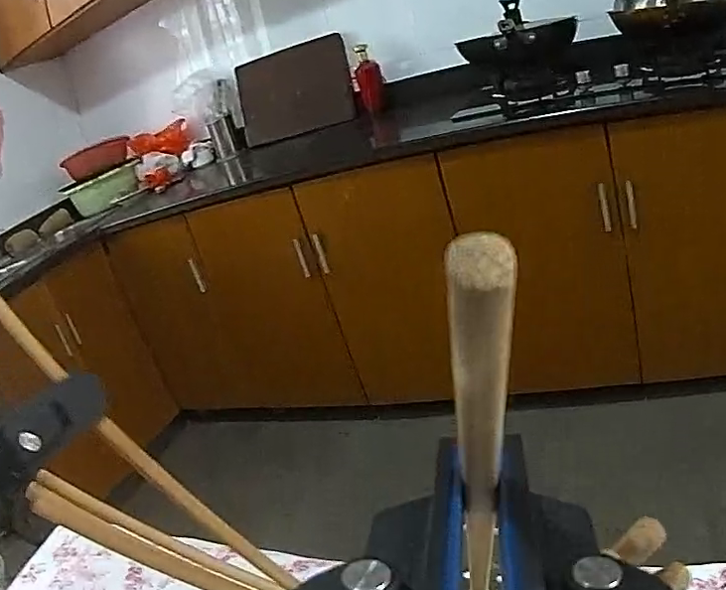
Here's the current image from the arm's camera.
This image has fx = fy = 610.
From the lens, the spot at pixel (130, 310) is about 75 inches away.
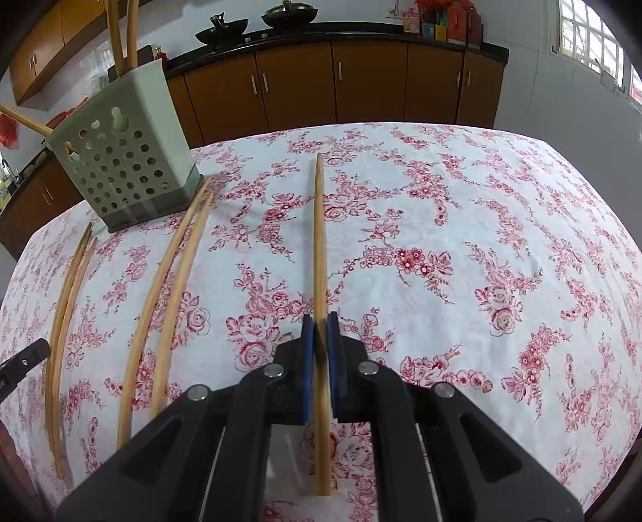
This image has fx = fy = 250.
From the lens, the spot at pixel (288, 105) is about 43 inches away.
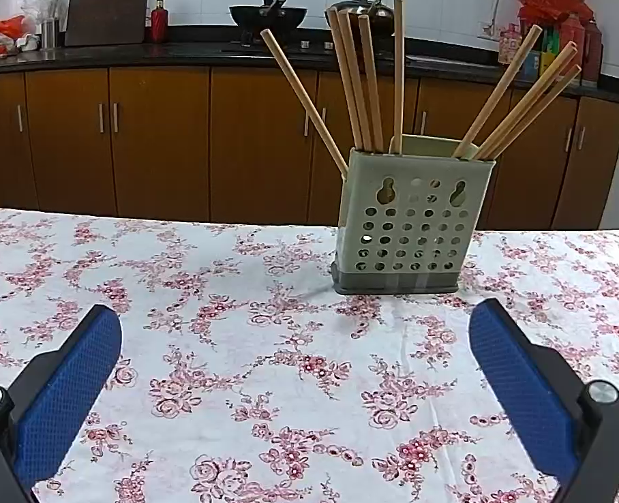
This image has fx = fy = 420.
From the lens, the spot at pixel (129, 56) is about 50 inches away.
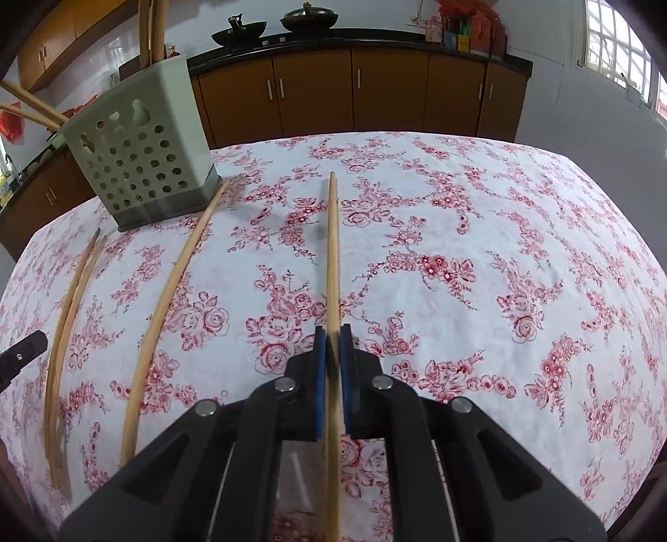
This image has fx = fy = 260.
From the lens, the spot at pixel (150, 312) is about 6 inches away.
